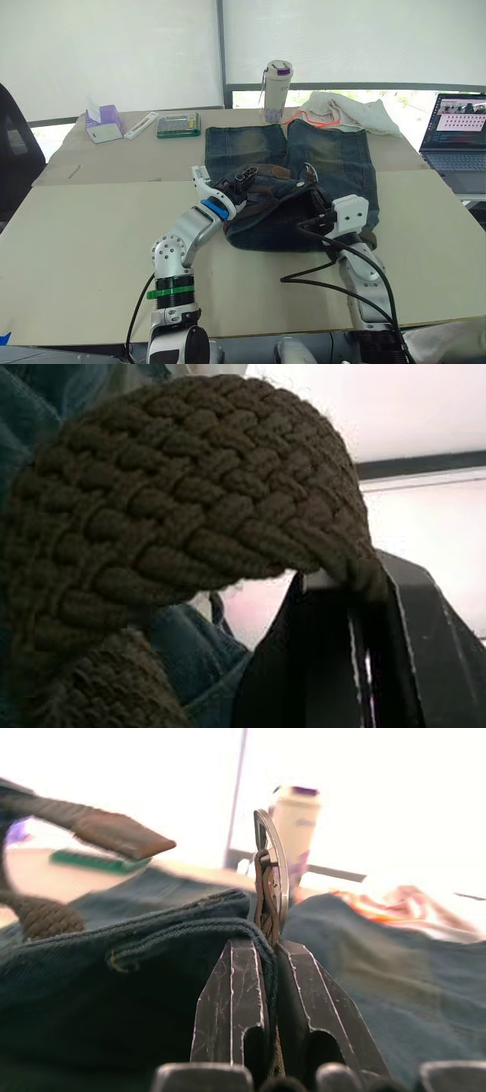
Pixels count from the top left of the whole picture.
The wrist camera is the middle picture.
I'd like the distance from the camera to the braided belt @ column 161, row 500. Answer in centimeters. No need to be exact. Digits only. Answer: 7
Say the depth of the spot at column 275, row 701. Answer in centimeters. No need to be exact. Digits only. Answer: 7
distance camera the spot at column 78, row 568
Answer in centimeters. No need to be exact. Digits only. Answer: 7
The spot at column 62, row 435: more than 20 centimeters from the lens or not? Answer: no
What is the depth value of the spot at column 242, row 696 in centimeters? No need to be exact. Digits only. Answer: 7
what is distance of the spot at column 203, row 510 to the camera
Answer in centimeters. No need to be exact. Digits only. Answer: 7
